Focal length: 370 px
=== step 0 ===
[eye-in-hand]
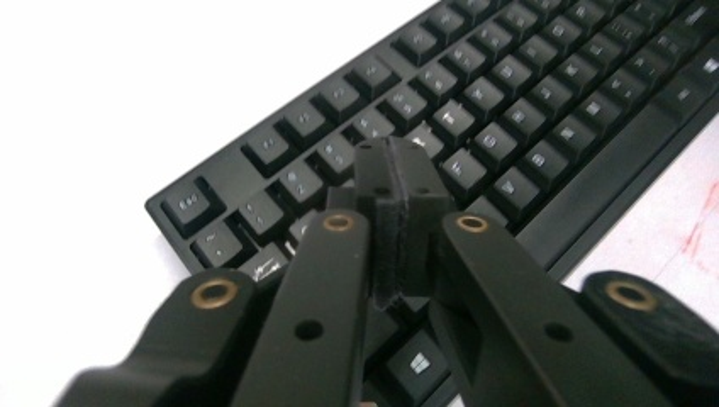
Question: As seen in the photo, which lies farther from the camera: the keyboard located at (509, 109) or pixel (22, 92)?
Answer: I think pixel (22, 92).

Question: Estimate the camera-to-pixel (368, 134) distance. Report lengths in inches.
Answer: Looks like 5.9 inches.

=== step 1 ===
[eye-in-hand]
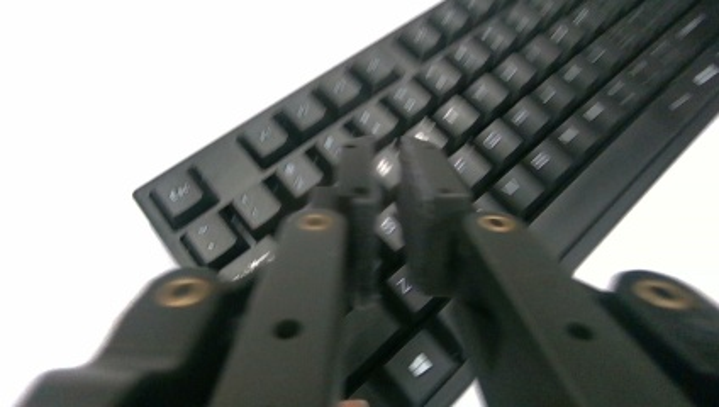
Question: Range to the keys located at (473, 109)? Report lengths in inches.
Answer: 6.1 inches from the camera.

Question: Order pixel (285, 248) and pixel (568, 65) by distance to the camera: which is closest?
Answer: Looks like pixel (285, 248).

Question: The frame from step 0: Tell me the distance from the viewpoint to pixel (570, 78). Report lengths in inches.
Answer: I'd say 6.4 inches.

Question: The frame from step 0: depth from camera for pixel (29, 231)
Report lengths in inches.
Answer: The depth is 6.1 inches.

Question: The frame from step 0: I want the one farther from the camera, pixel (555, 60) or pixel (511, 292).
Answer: It's pixel (555, 60).

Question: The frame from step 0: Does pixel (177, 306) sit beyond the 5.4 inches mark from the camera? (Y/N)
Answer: N

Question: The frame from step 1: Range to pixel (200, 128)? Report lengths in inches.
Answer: Estimated at 6.6 inches.

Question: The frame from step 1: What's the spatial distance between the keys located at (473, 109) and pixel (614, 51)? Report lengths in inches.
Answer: Estimated: 3.1 inches.

